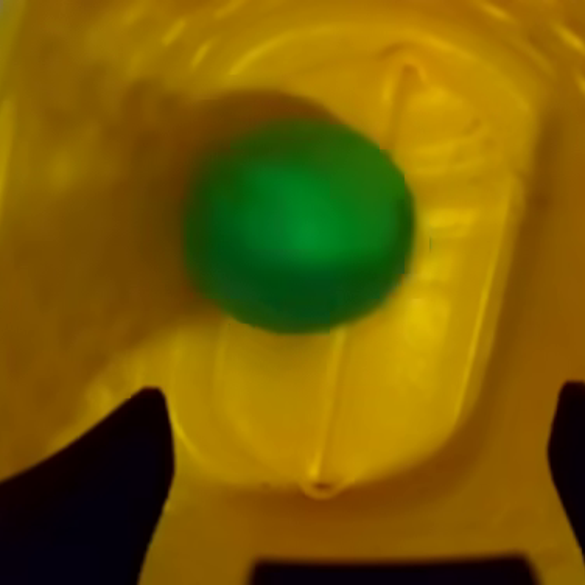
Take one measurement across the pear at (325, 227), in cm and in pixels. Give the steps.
Real size ≈ 6.6 cm
Endpoints: (182, 227), (413, 227)
Size in the image = 413 − 182 = 231 px
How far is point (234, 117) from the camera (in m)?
0.189
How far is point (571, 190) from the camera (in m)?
0.199
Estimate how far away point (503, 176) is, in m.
0.207
